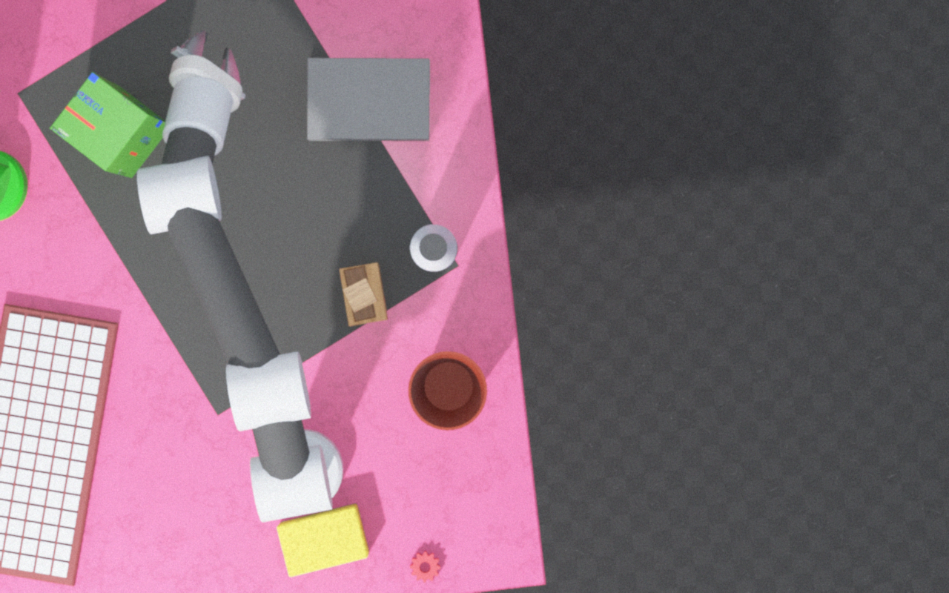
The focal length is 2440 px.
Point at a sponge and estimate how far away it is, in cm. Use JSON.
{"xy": [323, 540], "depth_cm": 272.0}
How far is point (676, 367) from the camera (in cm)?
337.9
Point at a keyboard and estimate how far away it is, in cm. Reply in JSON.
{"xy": [49, 436], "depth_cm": 274.0}
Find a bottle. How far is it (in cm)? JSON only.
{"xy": [434, 247], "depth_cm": 260.1}
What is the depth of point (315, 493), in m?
2.54
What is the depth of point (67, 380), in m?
2.74
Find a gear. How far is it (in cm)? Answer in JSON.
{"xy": [420, 571], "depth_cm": 274.6}
